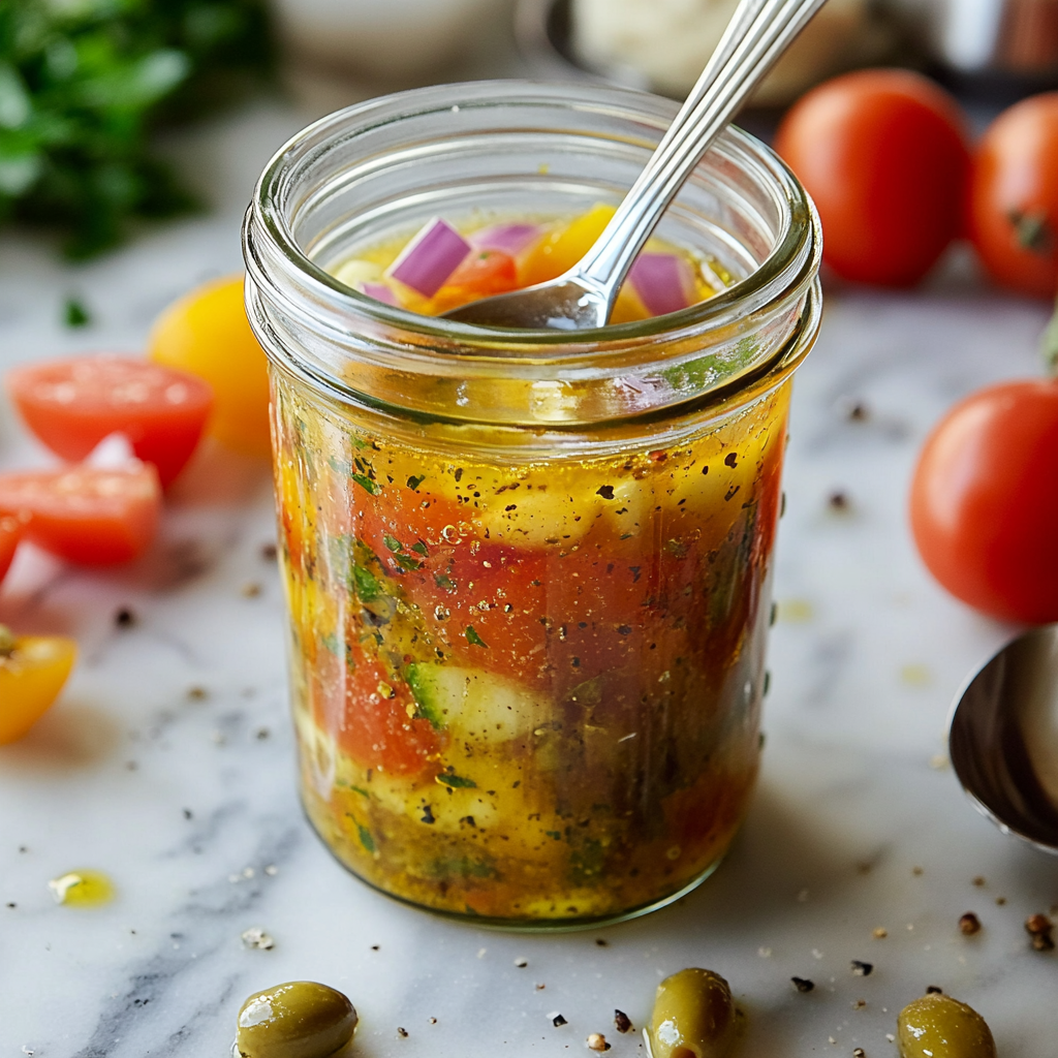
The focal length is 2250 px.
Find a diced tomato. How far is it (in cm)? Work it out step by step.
Location: (115, 406)
Endpoints: (8, 392), (206, 422)
Size in pixels = sqrt((206 - 8)^2 + (422 - 392)^2) = 200 px
Actual size ≈ 3.7 cm
Depth = focal length * actual size / size in pixels = 2250 * 3.7 / 200 = 41.6 cm
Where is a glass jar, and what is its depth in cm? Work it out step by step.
Location: (524, 514)
Endpoints: (511, 82), (542, 926)
Size in pixels = sqrt((542 - 511)^2 + (926 - 82)^2) = 845 px
Actual size ≈ 11.8 cm
Depth = focal length * actual size / size in pixels = 2250 * 11.8 / 845 = 31.4 cm
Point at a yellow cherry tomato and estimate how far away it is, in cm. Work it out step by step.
Location: (219, 360)
Endpoints: (191, 292), (261, 455)
Size in pixels = sqrt((261 - 191)^2 + (455 - 292)^2) = 177 px
Actual size ≈ 3.4 cm
Depth = focal length * actual size / size in pixels = 2250 * 3.4 / 177 = 43.2 cm
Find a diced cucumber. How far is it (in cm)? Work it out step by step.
Location: (474, 702)
Endpoints: (408, 684), (539, 719)
Size in pixels = sqrt((539 - 408)^2 + (719 - 684)^2) = 136 px
Actual size ≈ 1.9 cm
Depth = focal length * actual size / size in pixels = 2250 * 1.9 / 136 = 31.4 cm
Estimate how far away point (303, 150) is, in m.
0.320
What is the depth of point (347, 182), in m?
0.332
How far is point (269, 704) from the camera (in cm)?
37.8
